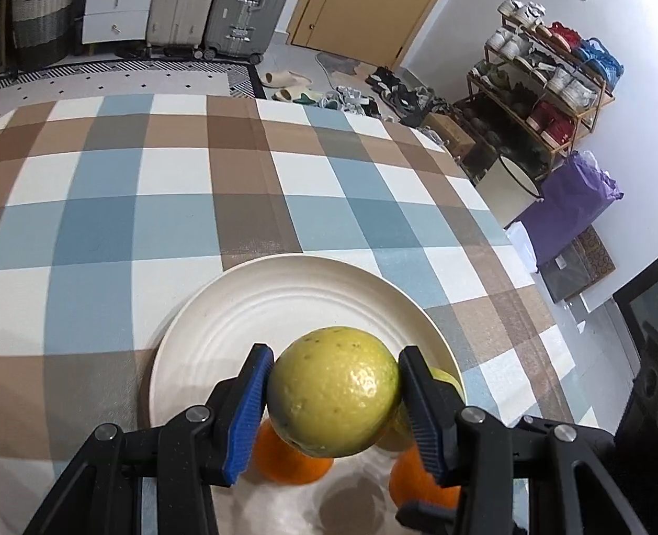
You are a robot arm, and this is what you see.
Work out how far the point at (x=547, y=326) is from the camera's viewpoint. Report lengths in cm. Round it. Answer: Around 38 cm.
What's nearer the camera in this picture, the large yellow-green citrus fruit at (x=334, y=390) or the tabletop at (x=99, y=214)? Answer: The large yellow-green citrus fruit, by the look of it.
between the point at (x=305, y=355) and the point at (x=248, y=500) which is further from camera Answer: Probably the point at (x=248, y=500).
How far back from the lens is the point at (x=234, y=200) (cm)? Round it. Answer: Looks like 29 cm.
Which object has the greater depth, the point at (x=275, y=68) or the point at (x=143, y=113)? Answer: The point at (x=275, y=68) lies farther out.
If I'm looking through this camera, how far away is the point at (x=350, y=24) (cm)? Round it. Answer: The depth is 201 cm.
